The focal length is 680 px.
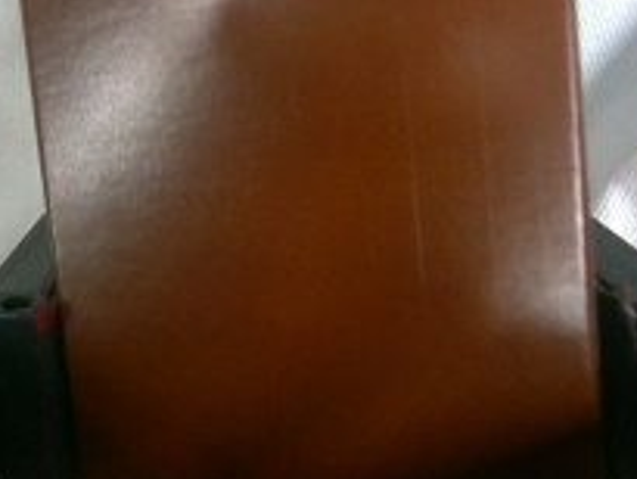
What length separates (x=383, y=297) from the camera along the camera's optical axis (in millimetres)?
70

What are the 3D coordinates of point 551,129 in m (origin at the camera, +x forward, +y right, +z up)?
(0.069, 0.023, 0.011)

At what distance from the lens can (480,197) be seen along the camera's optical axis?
7.0 centimetres

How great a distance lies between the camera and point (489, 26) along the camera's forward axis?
68 mm

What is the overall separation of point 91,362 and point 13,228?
0.205 ft

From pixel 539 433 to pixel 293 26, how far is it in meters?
0.048

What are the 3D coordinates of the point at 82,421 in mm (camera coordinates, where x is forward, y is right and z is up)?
(70, -25, -19)

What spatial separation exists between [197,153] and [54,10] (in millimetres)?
21

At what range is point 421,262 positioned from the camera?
0.229 ft

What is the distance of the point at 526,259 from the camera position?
7.0 cm

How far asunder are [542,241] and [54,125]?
51 millimetres

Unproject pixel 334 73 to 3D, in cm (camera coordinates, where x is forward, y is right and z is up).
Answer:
(6.8, 0.1, 1.7)

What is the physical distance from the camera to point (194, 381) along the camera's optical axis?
0.230 feet

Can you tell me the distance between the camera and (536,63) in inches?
2.70

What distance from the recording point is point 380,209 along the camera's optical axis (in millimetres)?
69

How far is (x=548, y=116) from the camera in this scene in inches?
2.72

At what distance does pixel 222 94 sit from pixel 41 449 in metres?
0.043

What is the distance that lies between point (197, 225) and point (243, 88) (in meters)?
0.015
